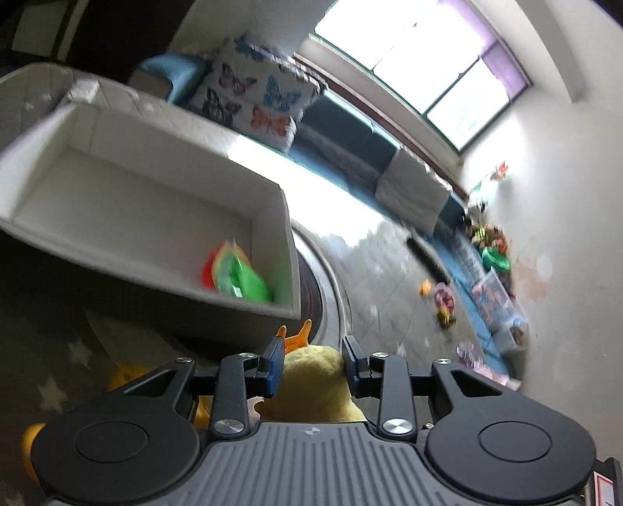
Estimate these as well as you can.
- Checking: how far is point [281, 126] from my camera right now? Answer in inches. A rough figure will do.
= 55
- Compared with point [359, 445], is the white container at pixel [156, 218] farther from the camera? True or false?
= True
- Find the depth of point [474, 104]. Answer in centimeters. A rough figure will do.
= 228
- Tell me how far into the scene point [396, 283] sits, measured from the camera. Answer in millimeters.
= 525
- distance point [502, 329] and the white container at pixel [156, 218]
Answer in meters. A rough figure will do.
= 2.03
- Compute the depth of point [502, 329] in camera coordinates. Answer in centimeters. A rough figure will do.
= 164
